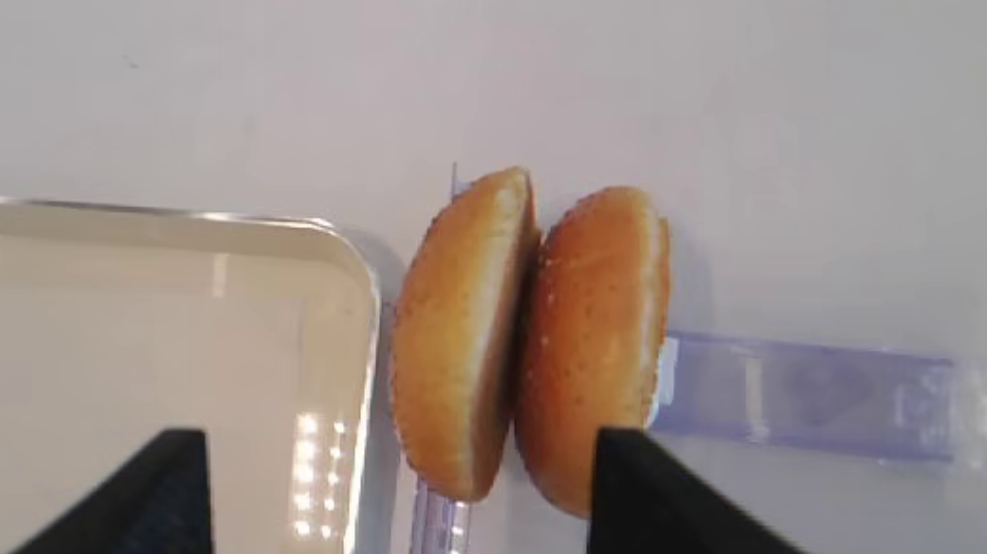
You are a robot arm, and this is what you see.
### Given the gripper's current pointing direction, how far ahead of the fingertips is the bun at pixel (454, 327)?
approx. 9.6 cm

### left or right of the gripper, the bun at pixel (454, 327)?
right

